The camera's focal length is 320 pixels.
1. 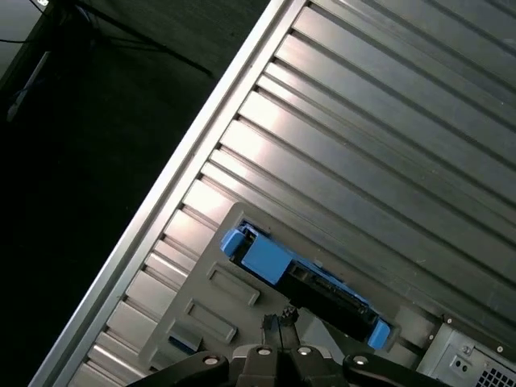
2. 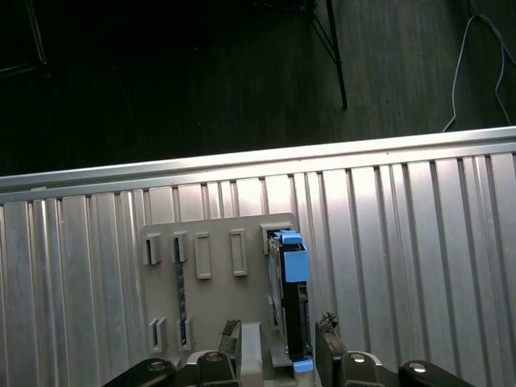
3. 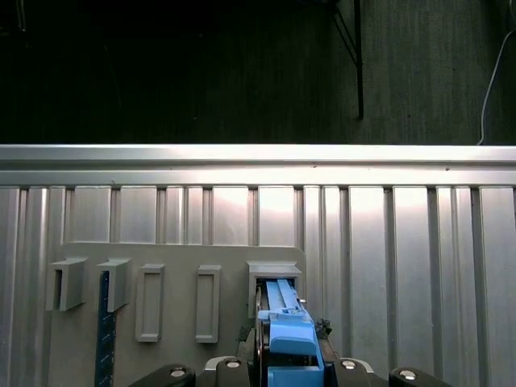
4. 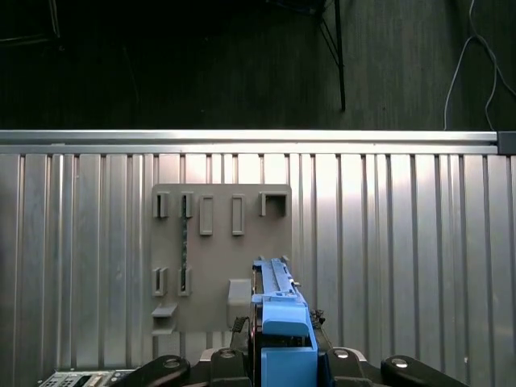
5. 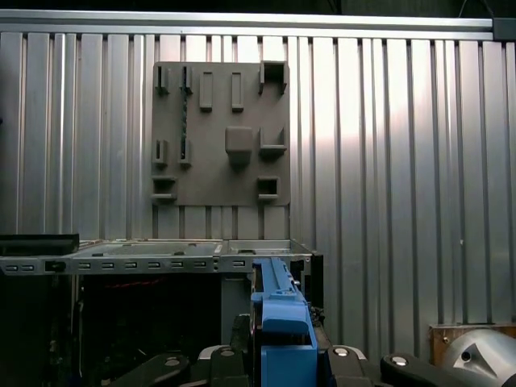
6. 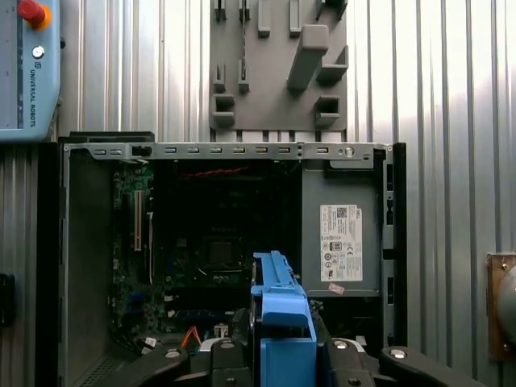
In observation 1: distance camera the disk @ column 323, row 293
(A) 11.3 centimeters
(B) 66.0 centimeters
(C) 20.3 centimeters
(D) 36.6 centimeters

(C) 20.3 centimeters

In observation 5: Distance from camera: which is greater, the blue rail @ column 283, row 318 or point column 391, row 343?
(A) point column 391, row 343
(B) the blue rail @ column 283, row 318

(A) point column 391, row 343

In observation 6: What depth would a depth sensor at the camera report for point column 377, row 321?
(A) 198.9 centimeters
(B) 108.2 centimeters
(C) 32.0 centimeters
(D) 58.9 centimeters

(C) 32.0 centimeters

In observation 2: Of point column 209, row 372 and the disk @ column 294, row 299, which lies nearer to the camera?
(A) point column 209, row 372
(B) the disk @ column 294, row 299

(A) point column 209, row 372

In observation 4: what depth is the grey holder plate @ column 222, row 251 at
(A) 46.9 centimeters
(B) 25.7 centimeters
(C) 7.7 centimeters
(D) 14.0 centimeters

(A) 46.9 centimeters

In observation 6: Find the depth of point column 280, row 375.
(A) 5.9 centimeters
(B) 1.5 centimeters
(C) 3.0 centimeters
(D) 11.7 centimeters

(D) 11.7 centimeters

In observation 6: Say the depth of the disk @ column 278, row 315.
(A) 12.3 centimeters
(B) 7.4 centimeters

(A) 12.3 centimeters

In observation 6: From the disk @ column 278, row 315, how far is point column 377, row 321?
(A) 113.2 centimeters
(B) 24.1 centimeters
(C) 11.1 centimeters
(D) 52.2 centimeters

(B) 24.1 centimeters

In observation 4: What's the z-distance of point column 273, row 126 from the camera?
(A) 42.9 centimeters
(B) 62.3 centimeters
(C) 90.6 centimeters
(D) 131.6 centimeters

(D) 131.6 centimeters

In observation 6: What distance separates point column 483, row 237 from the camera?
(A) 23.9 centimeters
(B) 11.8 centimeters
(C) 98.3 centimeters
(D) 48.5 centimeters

(D) 48.5 centimeters

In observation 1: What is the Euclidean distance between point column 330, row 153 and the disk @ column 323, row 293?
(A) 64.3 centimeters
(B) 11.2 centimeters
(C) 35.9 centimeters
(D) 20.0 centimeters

(D) 20.0 centimeters

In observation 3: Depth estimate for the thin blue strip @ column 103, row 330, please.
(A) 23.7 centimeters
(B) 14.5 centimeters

(A) 23.7 centimeters

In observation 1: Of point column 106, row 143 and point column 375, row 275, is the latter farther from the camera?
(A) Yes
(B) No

(B) No

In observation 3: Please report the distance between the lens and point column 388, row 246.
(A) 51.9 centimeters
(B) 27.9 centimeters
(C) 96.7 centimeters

(B) 27.9 centimeters

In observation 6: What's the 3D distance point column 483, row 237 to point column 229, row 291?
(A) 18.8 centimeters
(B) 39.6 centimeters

(B) 39.6 centimeters

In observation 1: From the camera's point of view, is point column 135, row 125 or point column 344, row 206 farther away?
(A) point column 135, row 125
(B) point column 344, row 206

(A) point column 135, row 125

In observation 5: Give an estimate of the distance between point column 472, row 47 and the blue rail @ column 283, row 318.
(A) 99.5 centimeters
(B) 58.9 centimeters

(B) 58.9 centimeters

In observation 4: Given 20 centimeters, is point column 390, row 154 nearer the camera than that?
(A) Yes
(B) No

(B) No

